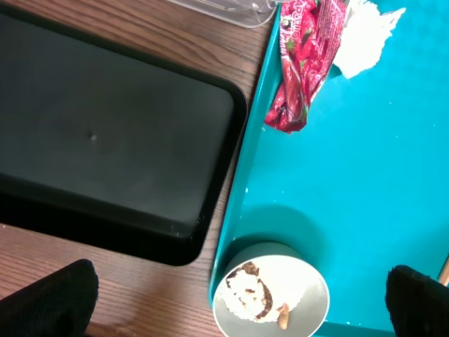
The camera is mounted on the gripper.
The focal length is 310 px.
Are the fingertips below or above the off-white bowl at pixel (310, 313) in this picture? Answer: Above
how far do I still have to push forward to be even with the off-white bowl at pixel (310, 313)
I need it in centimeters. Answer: 16.4 cm
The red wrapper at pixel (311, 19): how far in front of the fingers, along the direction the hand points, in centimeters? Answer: 21.3 cm
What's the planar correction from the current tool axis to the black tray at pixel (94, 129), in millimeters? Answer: Left 146 mm, down 23 mm
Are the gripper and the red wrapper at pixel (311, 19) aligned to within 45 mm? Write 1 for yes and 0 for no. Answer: 0
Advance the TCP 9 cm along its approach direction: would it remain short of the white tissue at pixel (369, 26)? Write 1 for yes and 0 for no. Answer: 1
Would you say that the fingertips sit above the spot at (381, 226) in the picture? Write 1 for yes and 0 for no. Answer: 0
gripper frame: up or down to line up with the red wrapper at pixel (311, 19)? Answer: Up
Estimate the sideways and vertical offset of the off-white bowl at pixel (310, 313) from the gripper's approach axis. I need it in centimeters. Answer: Right 7.5 cm, down 22.2 cm
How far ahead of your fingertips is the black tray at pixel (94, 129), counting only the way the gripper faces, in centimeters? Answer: 21.2 cm
